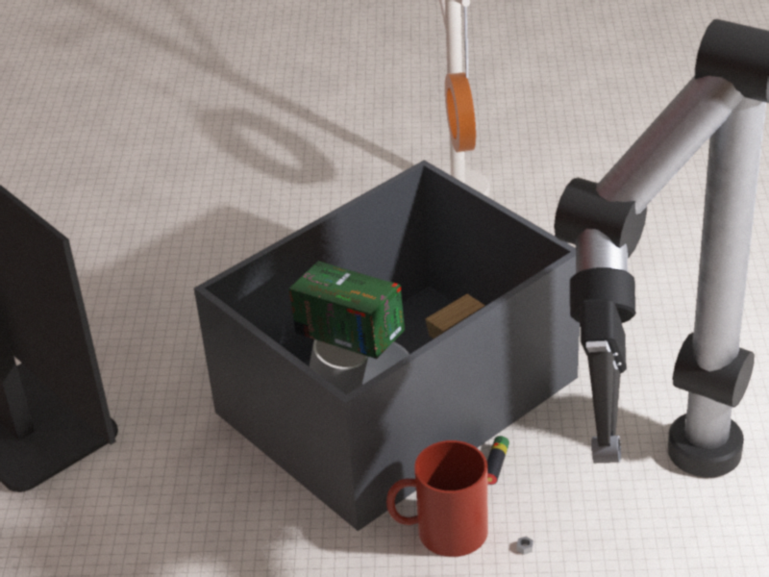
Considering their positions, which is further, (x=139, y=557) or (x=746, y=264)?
(x=139, y=557)

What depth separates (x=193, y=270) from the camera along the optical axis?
7.673 feet

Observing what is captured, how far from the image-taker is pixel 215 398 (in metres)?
2.067

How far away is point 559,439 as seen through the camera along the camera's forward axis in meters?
2.015

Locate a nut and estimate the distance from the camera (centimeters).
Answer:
(525, 548), 186.1 centimeters

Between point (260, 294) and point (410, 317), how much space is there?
10.98 inches

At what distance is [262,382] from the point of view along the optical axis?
6.309ft

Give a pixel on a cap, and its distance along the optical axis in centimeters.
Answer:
(607,451), 157.7 centimeters

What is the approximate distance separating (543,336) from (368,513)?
0.327 m

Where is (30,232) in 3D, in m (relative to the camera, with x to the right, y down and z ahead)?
(-0.398, -0.063, 1.720)

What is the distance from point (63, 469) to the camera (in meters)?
2.019

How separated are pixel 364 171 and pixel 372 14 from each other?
0.522 metres

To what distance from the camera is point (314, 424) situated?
1.863m

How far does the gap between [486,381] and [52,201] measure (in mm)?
907

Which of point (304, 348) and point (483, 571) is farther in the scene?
point (304, 348)

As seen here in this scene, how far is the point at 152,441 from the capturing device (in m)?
2.055

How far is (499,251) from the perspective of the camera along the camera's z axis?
2092mm

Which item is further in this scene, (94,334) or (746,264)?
(94,334)

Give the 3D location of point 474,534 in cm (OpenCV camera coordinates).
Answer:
(10.9, 29.8, 185.5)
